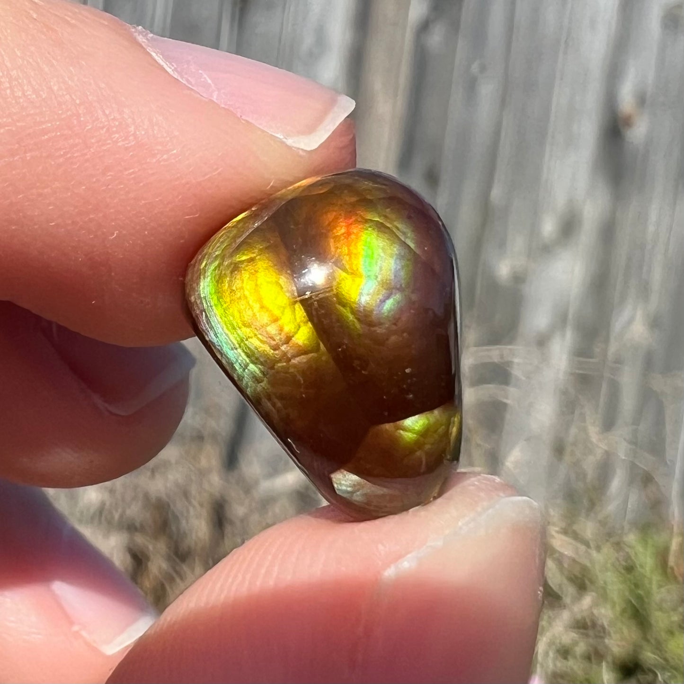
the gemstone width: 14 millimetres
the gemstone depth value: 58 millimetres
